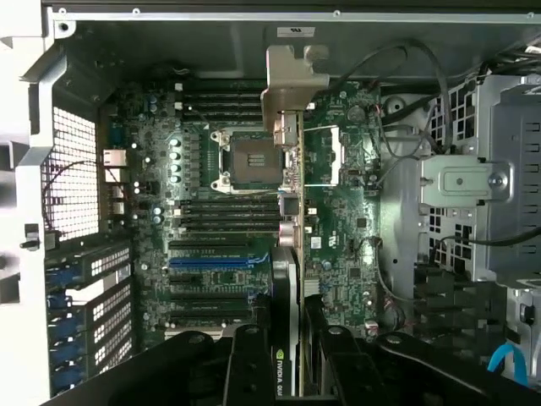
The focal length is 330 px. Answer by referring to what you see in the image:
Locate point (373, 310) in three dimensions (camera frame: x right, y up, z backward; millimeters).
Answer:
(122, -123, -392)

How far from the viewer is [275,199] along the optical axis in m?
0.38

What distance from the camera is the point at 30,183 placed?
0.749 ft

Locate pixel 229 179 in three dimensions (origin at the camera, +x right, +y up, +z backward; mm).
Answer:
(-45, 31, -377)

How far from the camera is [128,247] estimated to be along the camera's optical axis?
36.9 centimetres

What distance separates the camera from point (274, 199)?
1.252 ft

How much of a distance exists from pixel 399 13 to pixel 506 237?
22.7cm

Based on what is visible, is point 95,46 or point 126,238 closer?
point 95,46

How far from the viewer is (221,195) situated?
0.38m

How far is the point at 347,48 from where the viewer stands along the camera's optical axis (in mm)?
292

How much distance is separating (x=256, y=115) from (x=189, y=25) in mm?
147

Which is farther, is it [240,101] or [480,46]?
[240,101]

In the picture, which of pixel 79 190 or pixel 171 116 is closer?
pixel 79 190

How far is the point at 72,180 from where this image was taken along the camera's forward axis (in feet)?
0.96

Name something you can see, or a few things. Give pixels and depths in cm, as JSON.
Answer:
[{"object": "metal drive cage", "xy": [473, 185], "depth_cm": 30.9}, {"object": "gpu", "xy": [286, 271], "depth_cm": 14.6}, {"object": "CPU socket", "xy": [245, 156], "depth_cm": 37.8}]

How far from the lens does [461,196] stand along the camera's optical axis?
30.9cm

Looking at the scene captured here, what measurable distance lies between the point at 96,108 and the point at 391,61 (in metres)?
0.29

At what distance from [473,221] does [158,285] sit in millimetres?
341
